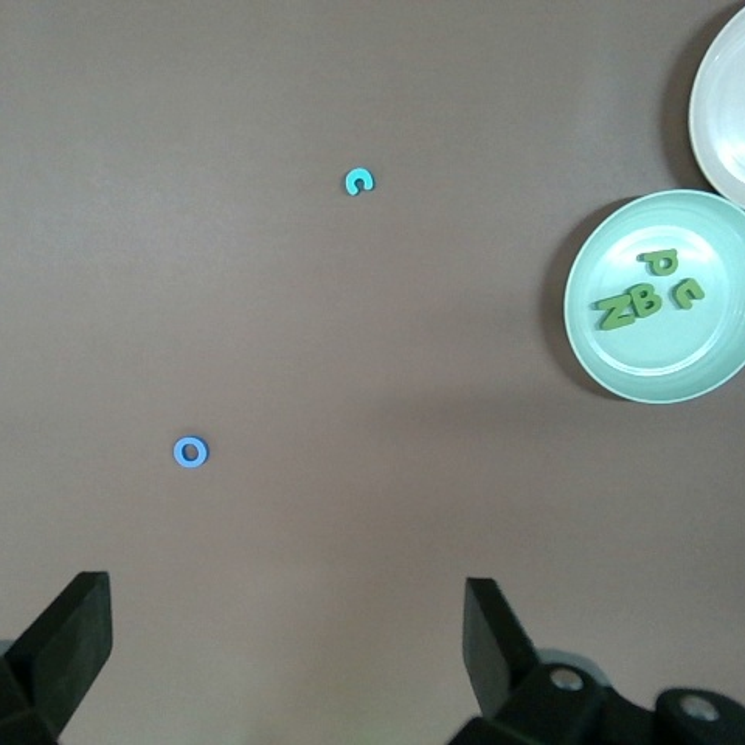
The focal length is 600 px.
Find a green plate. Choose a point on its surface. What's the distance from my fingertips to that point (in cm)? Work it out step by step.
Where the fingertips would meet: pixel (288, 606), depth: about 16.4 cm
Green plate: pixel (671, 286), depth: about 57.3 cm
Forward = object depth - fingertip depth = 57.3 - 16.4 = 40.9 cm
Right of the fingertips: about 34.1 cm
Down from the fingertips: about -15.1 cm
Distance = sqrt(forward^2 + right^2 + down^2) = sqrt(40.9^2 + 34.1^2 + (-15.1)^2) = 55.4 cm
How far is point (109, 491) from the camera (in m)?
0.62
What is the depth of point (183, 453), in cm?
61.0
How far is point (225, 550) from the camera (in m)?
0.63
